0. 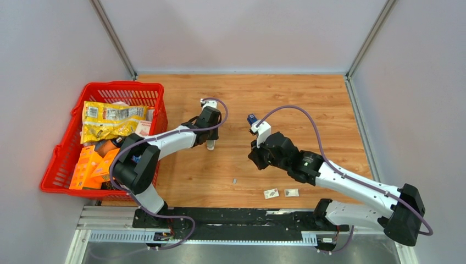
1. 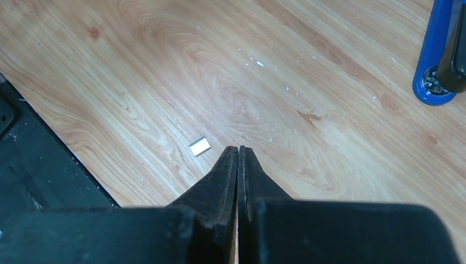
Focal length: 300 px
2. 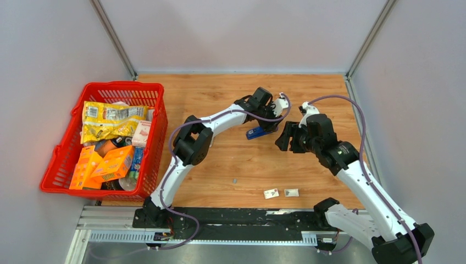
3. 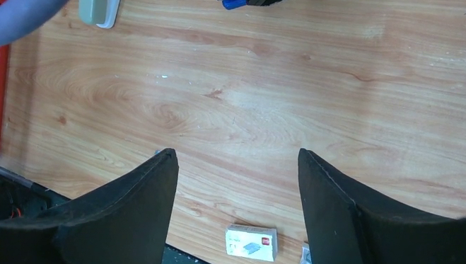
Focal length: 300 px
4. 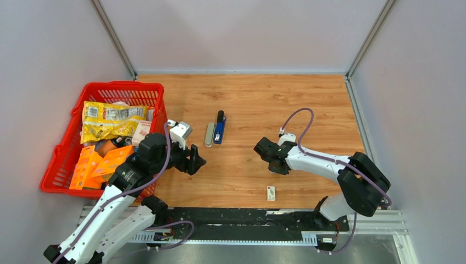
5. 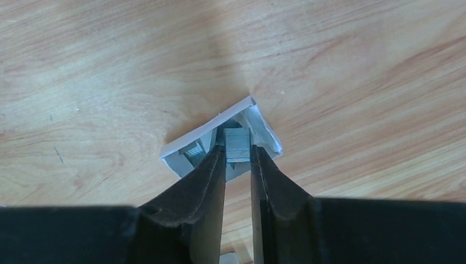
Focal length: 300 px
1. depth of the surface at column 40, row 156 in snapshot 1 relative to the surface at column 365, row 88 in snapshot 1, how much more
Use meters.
Around 0.062 m, I think.
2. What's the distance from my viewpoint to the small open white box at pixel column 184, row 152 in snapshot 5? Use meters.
The small open white box at pixel column 184, row 152 in snapshot 5 sits about 0.160 m away.
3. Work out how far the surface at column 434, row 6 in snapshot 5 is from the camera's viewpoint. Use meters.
Roughly 0.142 m from the viewpoint.
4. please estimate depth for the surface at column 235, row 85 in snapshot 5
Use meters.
The depth is 0.152 m.
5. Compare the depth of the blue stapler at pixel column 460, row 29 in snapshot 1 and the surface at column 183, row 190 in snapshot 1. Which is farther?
The surface at column 183, row 190 in snapshot 1, it's more distant.
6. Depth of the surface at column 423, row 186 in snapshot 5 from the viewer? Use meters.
I'd estimate 0.185 m.
